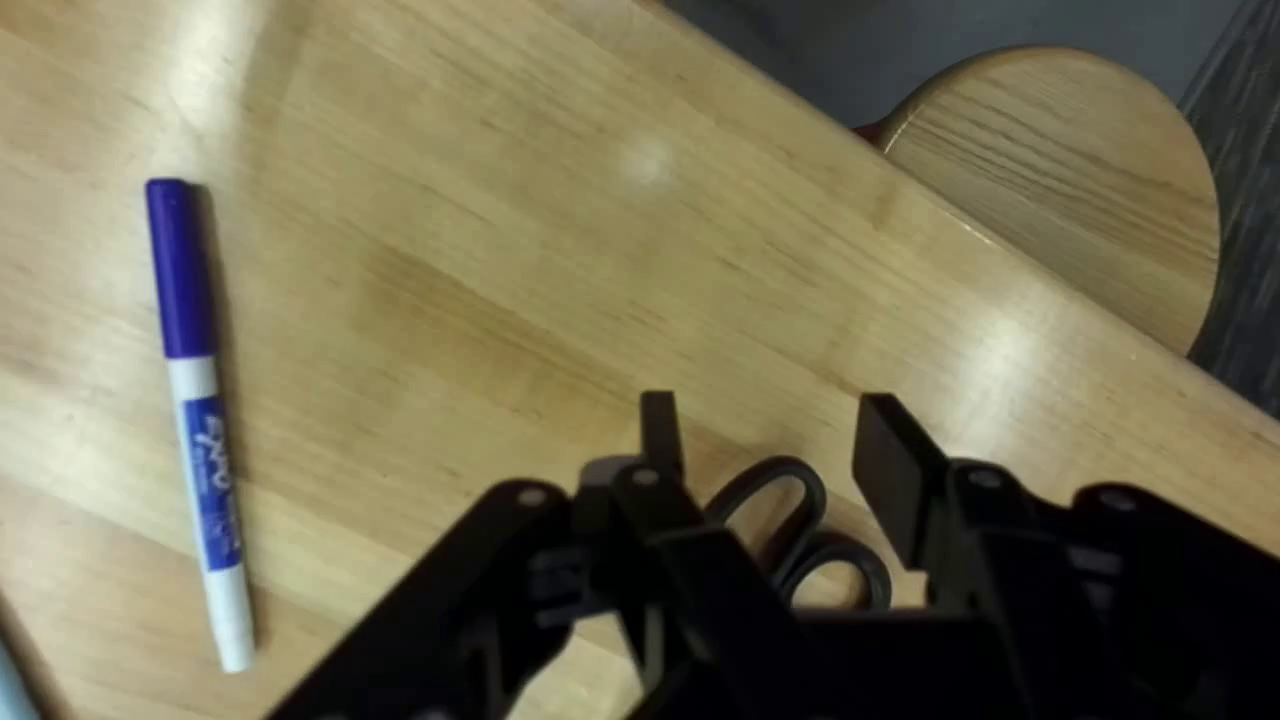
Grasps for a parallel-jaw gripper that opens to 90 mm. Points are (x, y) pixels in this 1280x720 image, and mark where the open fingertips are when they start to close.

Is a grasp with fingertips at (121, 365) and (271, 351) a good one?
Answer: Yes

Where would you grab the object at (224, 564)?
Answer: [[143, 439], [270, 429]]

